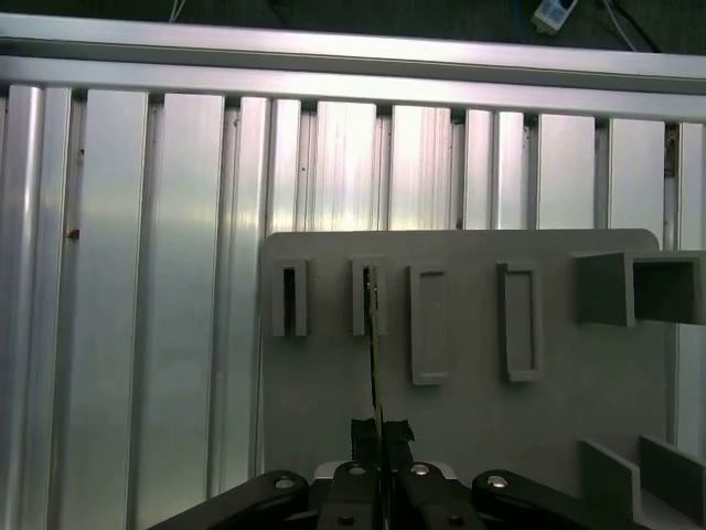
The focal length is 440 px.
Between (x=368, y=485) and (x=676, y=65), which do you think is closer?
(x=368, y=485)

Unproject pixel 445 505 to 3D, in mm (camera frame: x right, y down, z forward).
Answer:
(20, 51, 95)

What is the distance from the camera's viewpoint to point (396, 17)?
3.557 ft

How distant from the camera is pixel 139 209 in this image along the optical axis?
226mm

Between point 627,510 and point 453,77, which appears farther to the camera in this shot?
point 453,77

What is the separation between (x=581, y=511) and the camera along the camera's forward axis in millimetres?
95

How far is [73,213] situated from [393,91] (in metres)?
0.182

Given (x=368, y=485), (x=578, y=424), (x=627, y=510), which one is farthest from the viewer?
(x=578, y=424)

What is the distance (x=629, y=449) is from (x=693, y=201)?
139 millimetres

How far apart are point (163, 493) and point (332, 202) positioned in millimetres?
172

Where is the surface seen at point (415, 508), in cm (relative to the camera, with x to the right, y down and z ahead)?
(1.4, 5.2, 9.6)

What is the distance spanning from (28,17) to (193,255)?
151mm

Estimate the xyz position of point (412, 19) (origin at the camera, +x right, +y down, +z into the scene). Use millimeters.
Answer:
(152, -631, 1085)

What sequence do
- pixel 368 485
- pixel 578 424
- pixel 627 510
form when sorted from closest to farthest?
pixel 368 485 < pixel 627 510 < pixel 578 424

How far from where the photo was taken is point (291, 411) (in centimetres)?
21.7

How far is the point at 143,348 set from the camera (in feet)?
0.735

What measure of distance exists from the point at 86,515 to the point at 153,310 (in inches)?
4.28

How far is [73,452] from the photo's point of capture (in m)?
0.220

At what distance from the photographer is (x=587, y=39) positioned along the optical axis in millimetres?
1111

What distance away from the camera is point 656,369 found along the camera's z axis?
227 mm

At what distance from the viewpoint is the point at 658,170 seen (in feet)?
0.777

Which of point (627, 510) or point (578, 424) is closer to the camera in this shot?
point (627, 510)

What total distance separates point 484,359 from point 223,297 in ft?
0.451
